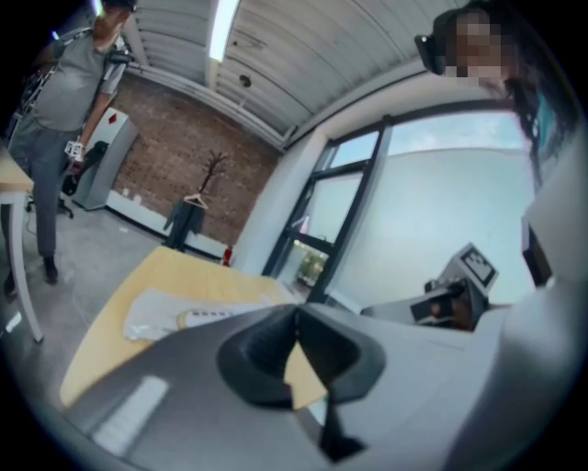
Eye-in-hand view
(1) The point at (222, 172) is how far from the bag near (188, 310)?
[A] 4.83 meters
[B] 8.84 meters
[C] 2.64 meters
[D] 1.44 meters
Solution: [C] 2.64 meters
(2) Work out how far the bag near (188, 310) is from the camera's viewpoint.
[A] 0.26 meters
[B] 1.16 meters
[C] 0.12 meters
[D] 0.55 meters
Solution: [A] 0.26 meters
(3) Distance of the point at (231, 232) relative to the point at (320, 150)?
[A] 2.12 meters
[B] 1.07 meters
[C] 4.22 meters
Solution: [A] 2.12 meters
(4) Say which is more distant from the camera: the point at (222, 172) or the point at (343, 127).
[A] the point at (222, 172)
[B] the point at (343, 127)
Solution: [A] the point at (222, 172)
